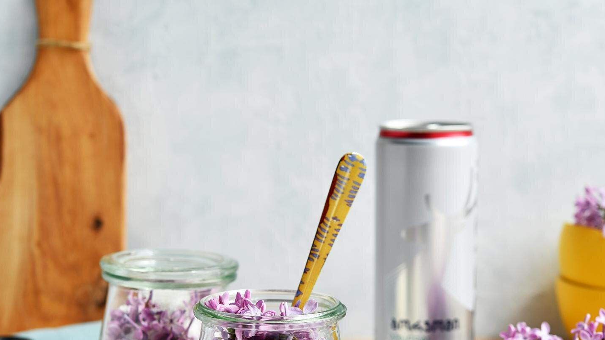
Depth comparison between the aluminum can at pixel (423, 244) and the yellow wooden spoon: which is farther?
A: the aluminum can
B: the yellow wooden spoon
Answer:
A
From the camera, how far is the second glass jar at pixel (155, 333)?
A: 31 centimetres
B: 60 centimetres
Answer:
B
